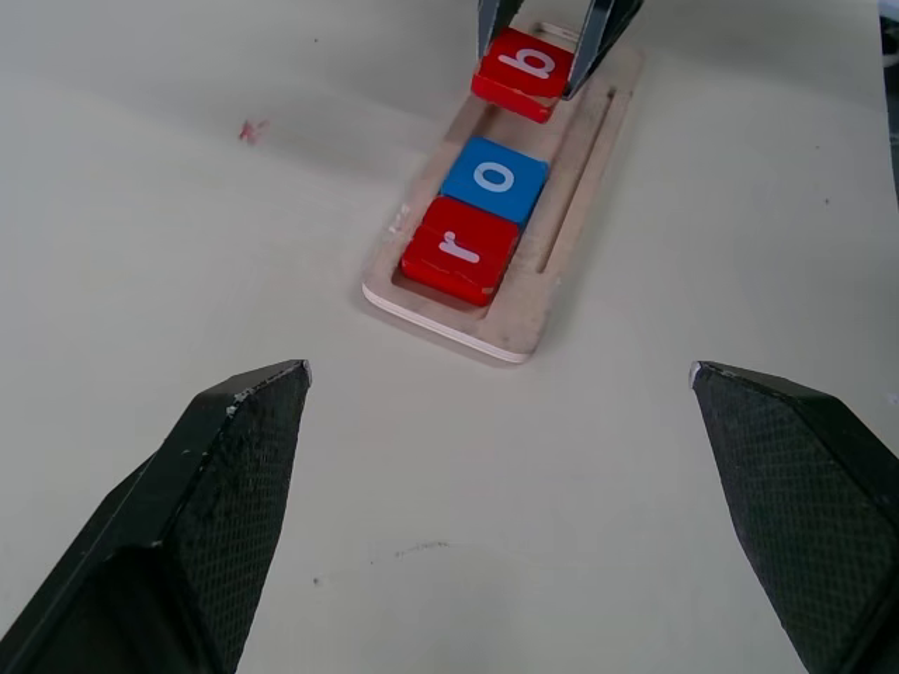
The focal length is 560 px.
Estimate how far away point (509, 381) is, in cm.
17.4
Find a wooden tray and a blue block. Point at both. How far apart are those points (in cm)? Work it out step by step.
Wooden tray: at (576, 141), depth: about 21.7 cm
Blue block: at (492, 176), depth: about 19.8 cm
Offset across the image: about 4.0 cm
Depth offset = 21.7 - 19.8 = 1.9 cm
Straight-line distance = sqrt(offset across the image^2 + depth offset^2) = sqrt(4.0^2 + 1.9^2) = 4.4 cm
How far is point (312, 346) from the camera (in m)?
0.166
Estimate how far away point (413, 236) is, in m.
0.182
